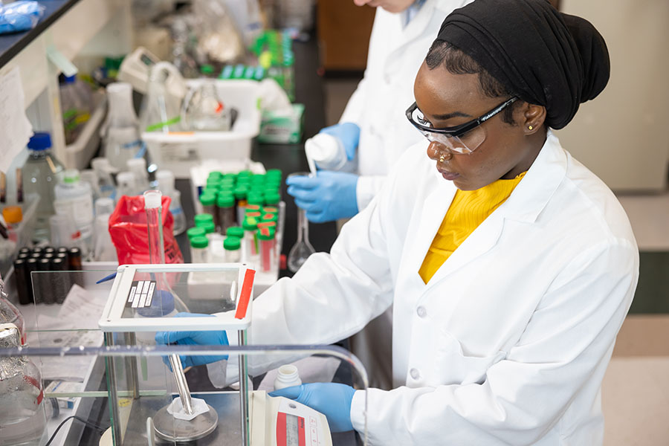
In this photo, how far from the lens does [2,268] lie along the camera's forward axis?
1762 millimetres

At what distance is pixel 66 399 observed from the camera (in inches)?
46.9

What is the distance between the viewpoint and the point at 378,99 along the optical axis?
229cm

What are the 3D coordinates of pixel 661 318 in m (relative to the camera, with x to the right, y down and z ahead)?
(1.65, 0.48, 3.47)

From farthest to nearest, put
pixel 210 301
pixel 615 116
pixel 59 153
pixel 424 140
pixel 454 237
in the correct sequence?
pixel 615 116 > pixel 59 153 > pixel 424 140 > pixel 454 237 > pixel 210 301

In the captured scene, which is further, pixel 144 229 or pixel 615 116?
pixel 615 116

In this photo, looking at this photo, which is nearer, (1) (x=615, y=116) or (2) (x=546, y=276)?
(2) (x=546, y=276)

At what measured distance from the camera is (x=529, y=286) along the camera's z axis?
129cm

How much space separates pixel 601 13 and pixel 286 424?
385 centimetres

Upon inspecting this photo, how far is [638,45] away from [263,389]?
3.91 meters

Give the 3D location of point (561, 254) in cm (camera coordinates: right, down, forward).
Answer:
(42, 6, 126)

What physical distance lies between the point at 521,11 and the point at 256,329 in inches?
33.4

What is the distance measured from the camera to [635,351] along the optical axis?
3.22m

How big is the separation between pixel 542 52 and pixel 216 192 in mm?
1199

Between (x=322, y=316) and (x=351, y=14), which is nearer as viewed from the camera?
(x=322, y=316)

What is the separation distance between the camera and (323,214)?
7.00 ft

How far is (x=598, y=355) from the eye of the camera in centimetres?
124

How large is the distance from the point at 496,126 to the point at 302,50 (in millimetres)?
3457

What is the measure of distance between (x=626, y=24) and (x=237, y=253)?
11.1ft

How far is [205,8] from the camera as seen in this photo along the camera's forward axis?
3908mm

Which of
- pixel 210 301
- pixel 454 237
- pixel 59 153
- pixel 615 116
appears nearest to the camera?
pixel 210 301

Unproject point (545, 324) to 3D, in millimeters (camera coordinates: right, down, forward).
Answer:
(388, 186, 1258)

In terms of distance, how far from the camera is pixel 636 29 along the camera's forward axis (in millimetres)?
4223
